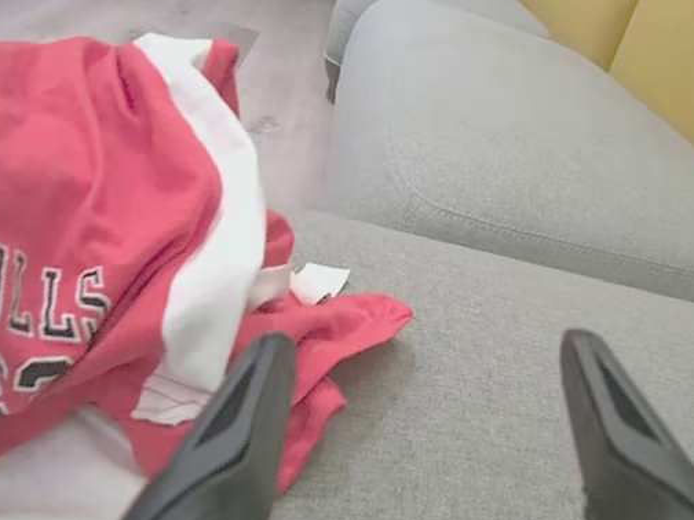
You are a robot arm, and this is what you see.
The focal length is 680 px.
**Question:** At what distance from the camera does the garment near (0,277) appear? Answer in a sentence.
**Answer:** The depth is 189 millimeters.

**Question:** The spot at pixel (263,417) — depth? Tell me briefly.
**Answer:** 88 millimeters from the camera.

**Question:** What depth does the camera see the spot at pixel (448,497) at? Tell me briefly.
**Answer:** Depth: 246 millimeters.

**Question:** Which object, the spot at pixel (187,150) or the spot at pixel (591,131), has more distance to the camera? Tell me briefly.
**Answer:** The spot at pixel (591,131), I'd say.

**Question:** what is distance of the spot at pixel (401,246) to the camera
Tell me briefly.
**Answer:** Roughly 432 millimeters.

